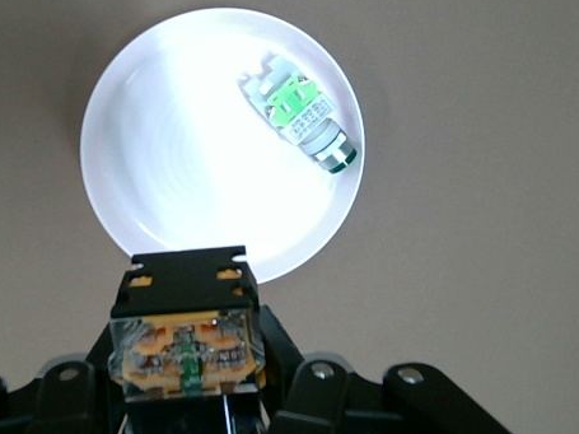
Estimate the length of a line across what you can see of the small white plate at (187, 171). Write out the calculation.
Actual size: about 18.2 cm
Edges: (85, 112), (361, 166)
Apparent size = sqrt((361 - 85)^2 + (166 - 112)^2) = 281 px
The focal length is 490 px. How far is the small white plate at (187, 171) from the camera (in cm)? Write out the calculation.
Depth = focal length * actual size / apparent size = 490 * 18.2 / 281 = 31.7 cm
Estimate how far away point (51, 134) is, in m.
0.322
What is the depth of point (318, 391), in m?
0.105
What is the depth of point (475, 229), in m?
0.359
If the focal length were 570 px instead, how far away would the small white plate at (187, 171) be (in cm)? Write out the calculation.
Depth = focal length * actual size / apparent size = 570 * 18.2 / 281 = 36.9 cm
